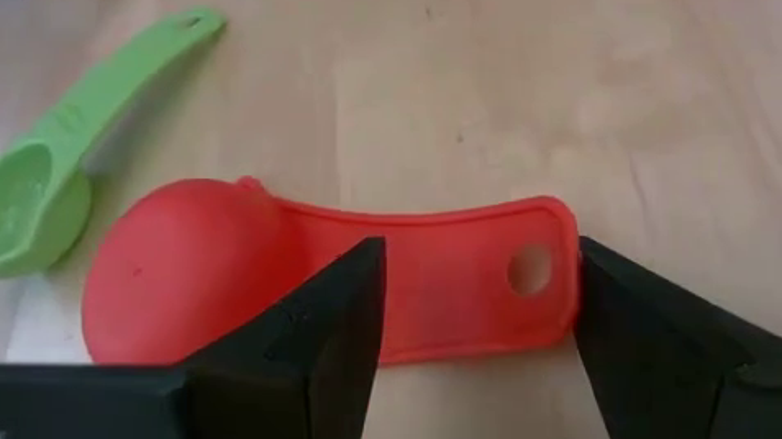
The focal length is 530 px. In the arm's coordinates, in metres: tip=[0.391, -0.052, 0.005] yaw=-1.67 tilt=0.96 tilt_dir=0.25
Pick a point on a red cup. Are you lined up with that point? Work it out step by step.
Red cup: at (190, 271)
Going straight down, the gripper lands at: (486, 267)
Offset right in the picture ≈ -0.060 m
Offset up in the picture ≈ 0.000 m
Picture right, in the arm's axes = (cos(yaw), sin(yaw)) = (cos(-1.67), sin(-1.67)) = (-0.099, -0.995)
Picture up, in the arm's axes = (-sin(yaw), cos(yaw)) = (0.995, -0.099)
Move = offset right · picture right + offset up · picture up = -0.060 · (-0.099, -0.995) + 0.000 · (0.995, -0.099) = (0.006, 0.060) m
Target = tip + move = (0.391, -0.052) + (0.006, 0.060) = (0.397, 0.008) m
Distance to move = √(0.006² + 0.060²) = 0.060 m
Lined up (within 0.02 m)? 0.060 ≥ 0.02, so no
